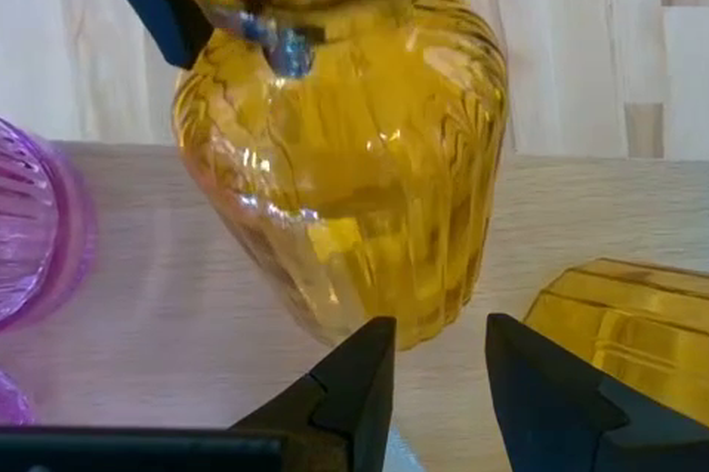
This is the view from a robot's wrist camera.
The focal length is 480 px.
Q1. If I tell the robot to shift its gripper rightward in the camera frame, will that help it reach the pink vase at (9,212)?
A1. no

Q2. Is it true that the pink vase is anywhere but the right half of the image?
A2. yes

